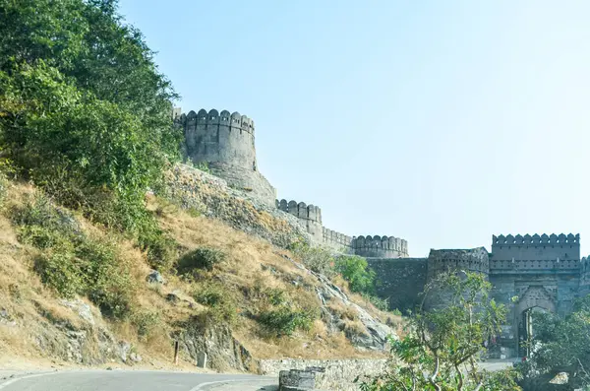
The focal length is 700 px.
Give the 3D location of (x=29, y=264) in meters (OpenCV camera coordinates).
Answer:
(-4.55, 1.18, 12.08)

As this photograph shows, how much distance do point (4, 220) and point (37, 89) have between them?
4455 mm

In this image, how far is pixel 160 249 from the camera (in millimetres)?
17391

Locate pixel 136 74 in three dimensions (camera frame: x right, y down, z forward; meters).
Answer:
(-4.80, -3.65, 21.25)

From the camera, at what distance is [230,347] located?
49.6 ft

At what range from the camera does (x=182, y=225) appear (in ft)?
66.3

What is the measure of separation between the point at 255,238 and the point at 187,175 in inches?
124

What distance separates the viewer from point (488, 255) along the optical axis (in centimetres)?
3809

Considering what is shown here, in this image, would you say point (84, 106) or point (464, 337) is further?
point (84, 106)

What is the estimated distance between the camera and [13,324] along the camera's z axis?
34.2ft

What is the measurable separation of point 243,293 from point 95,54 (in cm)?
875

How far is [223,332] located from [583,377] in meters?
12.7

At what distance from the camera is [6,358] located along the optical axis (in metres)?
9.56

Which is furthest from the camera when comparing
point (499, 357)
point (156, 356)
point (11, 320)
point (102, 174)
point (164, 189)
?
point (499, 357)

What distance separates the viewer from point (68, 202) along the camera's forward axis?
1541cm

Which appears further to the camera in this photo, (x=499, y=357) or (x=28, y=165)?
(x=499, y=357)

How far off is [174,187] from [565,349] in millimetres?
14027

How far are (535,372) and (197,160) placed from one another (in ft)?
61.2

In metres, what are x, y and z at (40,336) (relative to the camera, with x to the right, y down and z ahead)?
(-3.86, 2.13, 10.68)

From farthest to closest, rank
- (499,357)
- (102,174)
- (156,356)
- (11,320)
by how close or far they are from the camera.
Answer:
(499,357), (102,174), (156,356), (11,320)

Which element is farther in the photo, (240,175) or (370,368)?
(240,175)

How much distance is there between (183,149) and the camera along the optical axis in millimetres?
35281

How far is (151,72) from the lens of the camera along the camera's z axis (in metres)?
22.4
